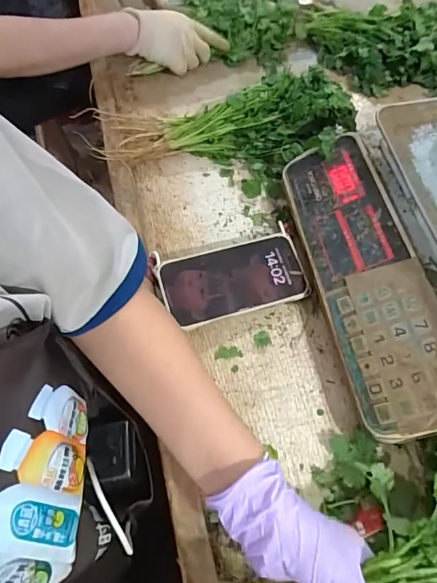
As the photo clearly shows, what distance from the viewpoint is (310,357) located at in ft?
1.63

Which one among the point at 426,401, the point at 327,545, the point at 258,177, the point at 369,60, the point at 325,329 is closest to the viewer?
the point at 327,545

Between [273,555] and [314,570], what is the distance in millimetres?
27

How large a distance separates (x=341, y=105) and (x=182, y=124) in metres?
0.23

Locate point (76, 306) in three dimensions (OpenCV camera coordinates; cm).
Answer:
(-10.9, 1.0, 33.6)

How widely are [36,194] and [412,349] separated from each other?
0.35 metres

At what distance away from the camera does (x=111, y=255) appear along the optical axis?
1.098ft

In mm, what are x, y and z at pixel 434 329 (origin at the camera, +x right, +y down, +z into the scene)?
(197, 33, 419)

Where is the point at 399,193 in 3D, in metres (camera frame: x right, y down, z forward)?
(0.198, -0.109, 0.482)

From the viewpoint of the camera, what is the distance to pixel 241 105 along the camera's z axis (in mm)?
599

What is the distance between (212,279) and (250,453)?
214mm

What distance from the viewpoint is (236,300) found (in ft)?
1.64

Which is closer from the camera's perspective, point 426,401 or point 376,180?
point 426,401

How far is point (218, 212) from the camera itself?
0.57m

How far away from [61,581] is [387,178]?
1.607 ft

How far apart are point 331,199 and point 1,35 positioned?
0.48 meters

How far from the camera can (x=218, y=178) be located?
60.1 centimetres

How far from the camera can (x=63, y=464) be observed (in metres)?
0.36

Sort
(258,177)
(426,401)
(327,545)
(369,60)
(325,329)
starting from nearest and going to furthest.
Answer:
(327,545) → (426,401) → (325,329) → (258,177) → (369,60)

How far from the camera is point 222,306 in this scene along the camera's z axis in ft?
1.61

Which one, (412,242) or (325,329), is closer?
(412,242)

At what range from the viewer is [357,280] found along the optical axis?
18.45 inches

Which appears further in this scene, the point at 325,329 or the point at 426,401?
the point at 325,329
